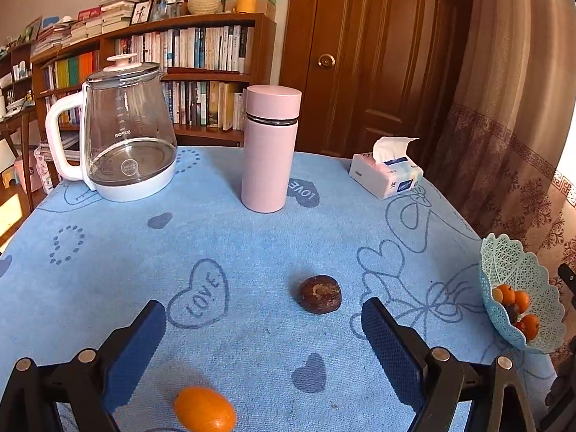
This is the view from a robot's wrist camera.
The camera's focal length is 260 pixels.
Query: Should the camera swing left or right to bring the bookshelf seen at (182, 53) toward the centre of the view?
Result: left
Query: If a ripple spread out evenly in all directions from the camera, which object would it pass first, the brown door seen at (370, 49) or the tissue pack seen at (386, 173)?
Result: the tissue pack
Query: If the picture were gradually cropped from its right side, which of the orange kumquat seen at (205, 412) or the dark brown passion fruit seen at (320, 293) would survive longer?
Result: the orange kumquat
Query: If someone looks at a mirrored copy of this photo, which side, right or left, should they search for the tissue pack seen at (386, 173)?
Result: left
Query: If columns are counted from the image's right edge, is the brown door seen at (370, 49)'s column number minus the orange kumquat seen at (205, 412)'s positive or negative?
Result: negative
